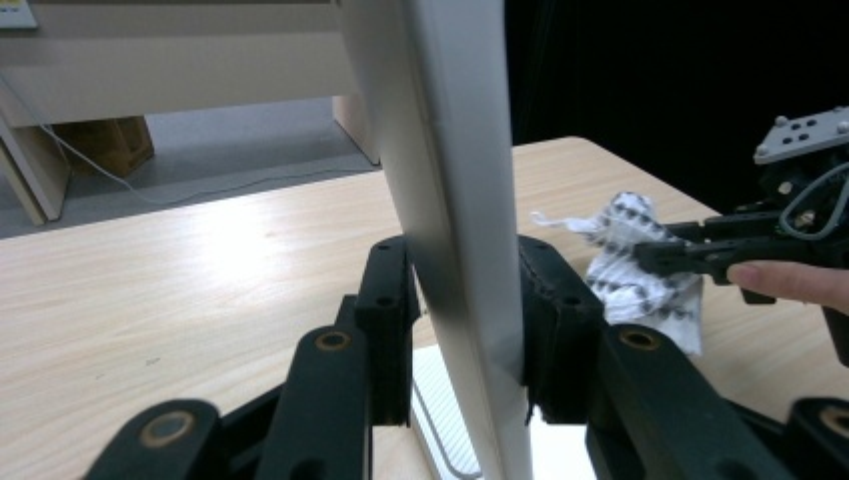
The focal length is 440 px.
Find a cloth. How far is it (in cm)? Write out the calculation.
Pixel: (647, 299)
Opposite edges: (596, 217), (697, 354)
Size in pixels = sqrt((697 - 596)**2 + (354 - 217)**2) = 170 px
Real size ~ 13.6 cm
Depth = focal length * real size / size in pixels = 440 * 13.6 / 170 = 35.2 cm
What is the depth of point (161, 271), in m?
0.386
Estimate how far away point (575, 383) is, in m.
0.078
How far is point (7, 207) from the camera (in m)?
1.516
